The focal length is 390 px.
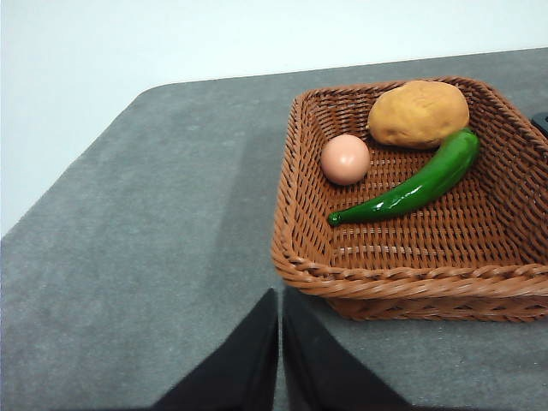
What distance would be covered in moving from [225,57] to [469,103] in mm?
456

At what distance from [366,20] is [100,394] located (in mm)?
664

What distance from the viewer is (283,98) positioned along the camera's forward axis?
60.1cm

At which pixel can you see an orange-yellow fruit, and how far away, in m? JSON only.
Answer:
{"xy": [419, 114], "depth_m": 0.356}

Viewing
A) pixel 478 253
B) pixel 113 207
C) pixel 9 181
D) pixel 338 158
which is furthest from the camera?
pixel 9 181

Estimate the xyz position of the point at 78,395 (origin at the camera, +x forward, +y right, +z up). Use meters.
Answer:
(0.228, -0.118, -0.110)

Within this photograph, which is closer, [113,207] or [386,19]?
[113,207]

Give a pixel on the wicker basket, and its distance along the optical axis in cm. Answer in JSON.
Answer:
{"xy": [410, 278], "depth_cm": 19.7}

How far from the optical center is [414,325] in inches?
9.55

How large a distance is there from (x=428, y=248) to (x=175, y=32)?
0.596 m

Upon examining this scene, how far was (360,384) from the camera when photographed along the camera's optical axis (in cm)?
7.2

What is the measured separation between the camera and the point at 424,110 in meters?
0.355

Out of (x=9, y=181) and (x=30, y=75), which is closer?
(x=30, y=75)

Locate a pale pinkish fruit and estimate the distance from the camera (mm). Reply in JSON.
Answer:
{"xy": [344, 160], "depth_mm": 330}

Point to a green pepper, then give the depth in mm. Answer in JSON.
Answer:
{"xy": [410, 187], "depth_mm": 304}

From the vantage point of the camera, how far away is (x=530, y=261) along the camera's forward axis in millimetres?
258

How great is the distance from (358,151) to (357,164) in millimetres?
13

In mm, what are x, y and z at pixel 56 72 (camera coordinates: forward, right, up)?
(695, -399, 238)

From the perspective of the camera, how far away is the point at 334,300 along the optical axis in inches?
8.94

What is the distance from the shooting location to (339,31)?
0.679 metres

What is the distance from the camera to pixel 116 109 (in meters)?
0.740
